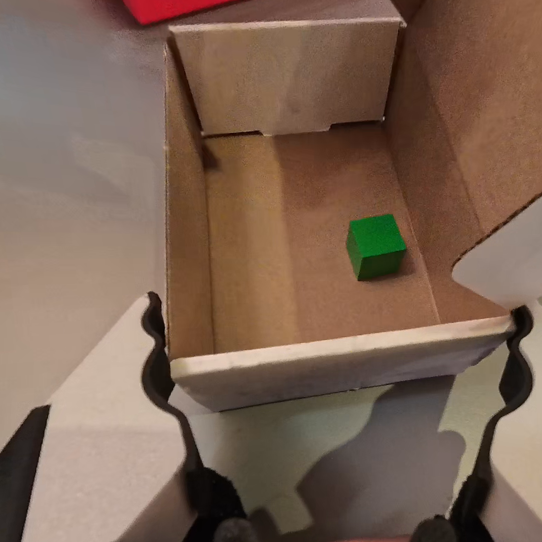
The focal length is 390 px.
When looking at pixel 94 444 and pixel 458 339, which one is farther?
pixel 458 339

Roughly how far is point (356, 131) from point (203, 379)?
170mm

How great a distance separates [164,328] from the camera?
0.394ft

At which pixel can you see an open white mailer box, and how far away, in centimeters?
(329,358), 10.9 centimeters

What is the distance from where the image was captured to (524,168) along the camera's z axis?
114mm

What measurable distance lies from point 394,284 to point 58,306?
0.487ft

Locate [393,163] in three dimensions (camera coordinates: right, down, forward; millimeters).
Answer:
(69, -56, 211)

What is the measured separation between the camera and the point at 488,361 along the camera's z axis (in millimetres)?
152

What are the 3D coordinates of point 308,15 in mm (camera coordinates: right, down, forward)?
(30, -168, 288)

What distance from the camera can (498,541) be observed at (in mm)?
58

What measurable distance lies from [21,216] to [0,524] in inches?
6.96

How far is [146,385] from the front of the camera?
92 mm

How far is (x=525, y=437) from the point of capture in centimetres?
6.3

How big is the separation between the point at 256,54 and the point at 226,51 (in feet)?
0.043

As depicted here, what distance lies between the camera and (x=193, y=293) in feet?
0.499

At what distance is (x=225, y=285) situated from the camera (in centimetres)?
18.1
